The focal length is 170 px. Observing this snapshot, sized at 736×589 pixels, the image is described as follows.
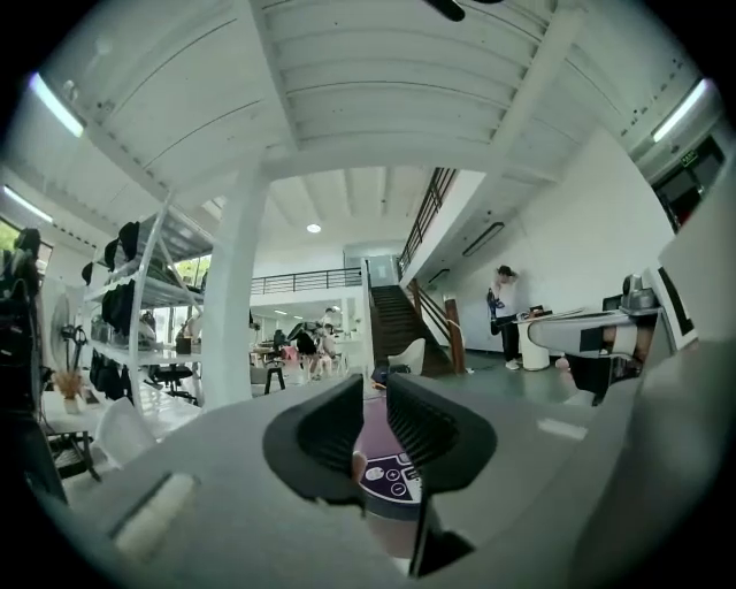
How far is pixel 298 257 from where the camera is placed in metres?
6.658

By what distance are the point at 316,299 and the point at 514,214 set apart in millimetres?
6261

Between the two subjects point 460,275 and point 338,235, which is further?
point 338,235

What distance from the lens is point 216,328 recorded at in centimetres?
82.9

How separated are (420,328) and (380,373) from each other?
120.22 inches

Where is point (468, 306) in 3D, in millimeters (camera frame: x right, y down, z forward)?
(2606, 474, 4253)

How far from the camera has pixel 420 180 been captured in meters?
5.159

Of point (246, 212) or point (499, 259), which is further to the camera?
point (499, 259)

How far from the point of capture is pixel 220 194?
52.92 inches

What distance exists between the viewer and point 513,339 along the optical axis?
2.180m

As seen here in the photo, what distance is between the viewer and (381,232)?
6923 mm

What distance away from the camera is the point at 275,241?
6.905 m

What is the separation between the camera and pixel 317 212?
6.206 metres

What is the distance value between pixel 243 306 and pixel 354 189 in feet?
18.430

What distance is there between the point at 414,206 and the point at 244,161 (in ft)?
21.076

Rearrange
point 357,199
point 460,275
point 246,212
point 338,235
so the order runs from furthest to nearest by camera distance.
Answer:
point 338,235, point 357,199, point 460,275, point 246,212

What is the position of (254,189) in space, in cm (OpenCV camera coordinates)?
(-96.3, -82.8, 116.0)
